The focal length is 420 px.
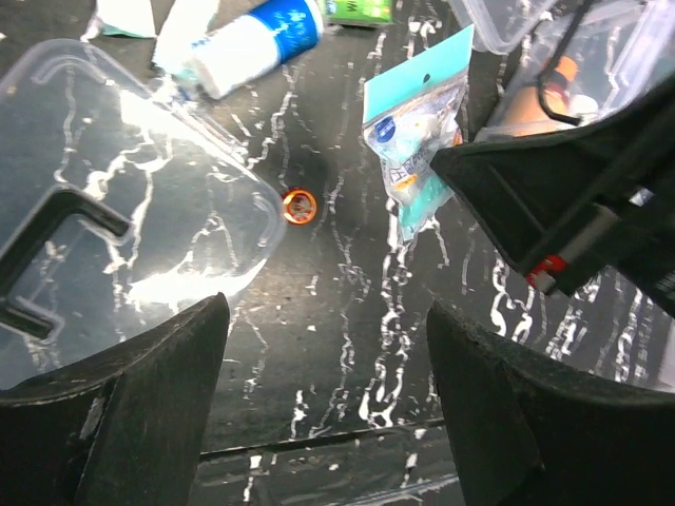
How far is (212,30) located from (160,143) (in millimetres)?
78

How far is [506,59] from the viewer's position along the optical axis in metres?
0.366

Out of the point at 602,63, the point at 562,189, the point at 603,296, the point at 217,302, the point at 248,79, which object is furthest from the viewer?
the point at 603,296

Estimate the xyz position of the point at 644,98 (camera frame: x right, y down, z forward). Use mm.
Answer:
(109, -55, 141)

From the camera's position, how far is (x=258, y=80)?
272 millimetres

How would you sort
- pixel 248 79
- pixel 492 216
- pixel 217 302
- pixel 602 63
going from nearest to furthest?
pixel 217 302 < pixel 492 216 < pixel 248 79 < pixel 602 63

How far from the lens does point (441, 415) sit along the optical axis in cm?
41.2

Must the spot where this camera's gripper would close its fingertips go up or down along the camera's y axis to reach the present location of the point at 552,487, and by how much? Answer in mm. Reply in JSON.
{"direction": "down", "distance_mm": 20}

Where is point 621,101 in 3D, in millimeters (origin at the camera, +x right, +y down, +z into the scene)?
(185, -98, 259)

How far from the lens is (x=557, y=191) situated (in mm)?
180

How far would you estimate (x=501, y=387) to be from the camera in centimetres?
8.4

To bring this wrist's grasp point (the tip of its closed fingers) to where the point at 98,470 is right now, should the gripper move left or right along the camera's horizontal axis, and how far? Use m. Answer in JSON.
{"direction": "left", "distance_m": 0.037}

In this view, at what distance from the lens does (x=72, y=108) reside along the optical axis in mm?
229

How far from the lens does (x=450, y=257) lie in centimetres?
37.8

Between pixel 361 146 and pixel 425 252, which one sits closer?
pixel 361 146

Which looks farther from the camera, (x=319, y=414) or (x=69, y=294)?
(x=319, y=414)

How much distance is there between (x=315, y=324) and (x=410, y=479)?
8.30 inches

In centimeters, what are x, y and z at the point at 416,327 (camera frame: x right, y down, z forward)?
(7.8, 6.4, 37.5)

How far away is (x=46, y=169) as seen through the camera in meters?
0.229

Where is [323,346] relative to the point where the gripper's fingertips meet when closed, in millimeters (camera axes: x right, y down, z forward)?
(-4, 54, 184)

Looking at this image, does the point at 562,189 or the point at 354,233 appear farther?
the point at 354,233

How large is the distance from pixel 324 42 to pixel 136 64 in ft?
0.411

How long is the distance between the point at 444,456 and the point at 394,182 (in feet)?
1.120

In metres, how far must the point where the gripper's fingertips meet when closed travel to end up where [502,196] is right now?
0.112

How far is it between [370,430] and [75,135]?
32.4cm

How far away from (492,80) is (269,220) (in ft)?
0.778

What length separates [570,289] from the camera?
0.174 m
